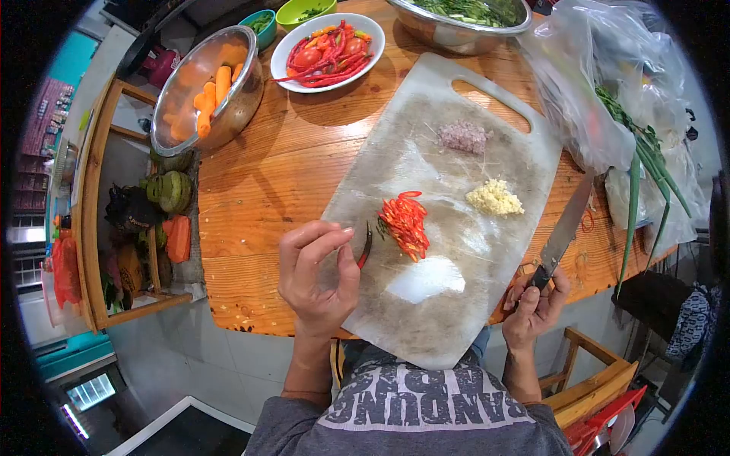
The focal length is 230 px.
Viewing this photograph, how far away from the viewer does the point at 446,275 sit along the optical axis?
0.860ft

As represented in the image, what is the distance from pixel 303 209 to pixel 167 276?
136.9 cm

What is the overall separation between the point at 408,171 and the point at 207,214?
309 millimetres

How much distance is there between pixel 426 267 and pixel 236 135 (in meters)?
0.34

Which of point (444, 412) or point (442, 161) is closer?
point (444, 412)

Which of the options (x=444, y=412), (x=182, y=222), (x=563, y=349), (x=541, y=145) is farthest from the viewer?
(x=182, y=222)

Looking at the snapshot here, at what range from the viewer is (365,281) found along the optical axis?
0.893ft

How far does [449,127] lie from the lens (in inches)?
9.89

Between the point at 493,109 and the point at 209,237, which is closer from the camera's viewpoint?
the point at 493,109

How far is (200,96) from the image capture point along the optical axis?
278 mm

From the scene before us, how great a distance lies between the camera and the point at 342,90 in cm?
28.5

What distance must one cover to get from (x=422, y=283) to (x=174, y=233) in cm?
148.1

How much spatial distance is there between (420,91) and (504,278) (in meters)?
0.26

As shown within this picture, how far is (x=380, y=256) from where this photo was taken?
0.27 metres

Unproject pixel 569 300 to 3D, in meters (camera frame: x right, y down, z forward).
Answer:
(0.303, 0.108, 0.244)

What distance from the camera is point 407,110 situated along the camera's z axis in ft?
0.87

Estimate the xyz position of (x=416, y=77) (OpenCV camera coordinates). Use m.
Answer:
(0.063, -0.206, 0.263)

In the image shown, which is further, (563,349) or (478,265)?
(563,349)

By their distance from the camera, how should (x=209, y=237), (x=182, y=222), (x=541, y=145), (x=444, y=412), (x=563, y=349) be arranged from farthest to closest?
(x=182, y=222)
(x=563, y=349)
(x=209, y=237)
(x=541, y=145)
(x=444, y=412)

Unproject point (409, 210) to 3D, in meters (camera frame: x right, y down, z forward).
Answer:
(0.043, -0.021, 0.257)

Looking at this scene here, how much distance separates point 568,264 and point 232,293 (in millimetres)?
507

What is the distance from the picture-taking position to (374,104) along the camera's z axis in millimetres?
281

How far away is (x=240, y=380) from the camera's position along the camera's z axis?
1.04 meters
